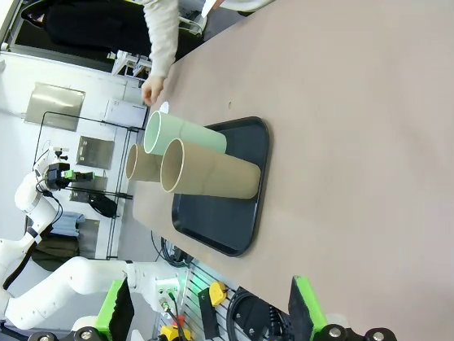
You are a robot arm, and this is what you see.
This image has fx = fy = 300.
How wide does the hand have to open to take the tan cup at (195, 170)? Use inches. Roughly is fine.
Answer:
Roughly 3in
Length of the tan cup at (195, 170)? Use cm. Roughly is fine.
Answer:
Roughly 17cm
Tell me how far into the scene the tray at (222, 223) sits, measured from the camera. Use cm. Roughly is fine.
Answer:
Roughly 60cm
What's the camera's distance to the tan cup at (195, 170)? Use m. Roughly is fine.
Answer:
Roughly 0.43m
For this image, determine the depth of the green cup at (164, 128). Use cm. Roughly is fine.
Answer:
Roughly 53cm
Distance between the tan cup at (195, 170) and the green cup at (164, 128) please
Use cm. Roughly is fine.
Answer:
Roughly 15cm
